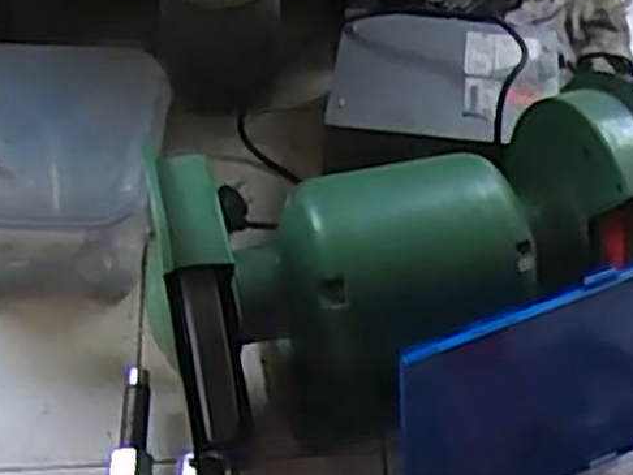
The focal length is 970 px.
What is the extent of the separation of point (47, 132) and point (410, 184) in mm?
324

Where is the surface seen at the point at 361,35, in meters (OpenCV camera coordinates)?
(0.044, -0.196, 0.942)

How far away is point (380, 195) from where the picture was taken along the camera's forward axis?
2.295ft

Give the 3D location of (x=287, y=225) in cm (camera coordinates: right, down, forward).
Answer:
(-2.1, -0.9, 70.3)

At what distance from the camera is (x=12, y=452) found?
0.776 m

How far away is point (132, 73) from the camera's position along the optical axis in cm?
85.8

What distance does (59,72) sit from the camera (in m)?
0.854

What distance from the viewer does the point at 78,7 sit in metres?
0.974

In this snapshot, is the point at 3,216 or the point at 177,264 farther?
the point at 3,216

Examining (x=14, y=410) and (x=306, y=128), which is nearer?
(x=14, y=410)

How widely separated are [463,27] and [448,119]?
13.7 cm

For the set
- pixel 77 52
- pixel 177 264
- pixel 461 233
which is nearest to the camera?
pixel 177 264

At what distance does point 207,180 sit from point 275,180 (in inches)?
13.56

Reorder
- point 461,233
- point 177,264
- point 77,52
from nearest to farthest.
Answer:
point 177,264 < point 461,233 < point 77,52

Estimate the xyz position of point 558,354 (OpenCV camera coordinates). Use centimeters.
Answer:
(19.4, 9.4, 78.0)

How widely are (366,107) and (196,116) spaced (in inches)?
8.23

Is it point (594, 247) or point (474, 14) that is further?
point (474, 14)

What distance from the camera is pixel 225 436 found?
0.668 metres

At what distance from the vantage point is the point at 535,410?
0.792 meters

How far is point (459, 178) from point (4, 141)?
38.2cm

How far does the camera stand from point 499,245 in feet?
2.232

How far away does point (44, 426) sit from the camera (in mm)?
793

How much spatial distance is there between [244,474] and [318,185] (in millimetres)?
244
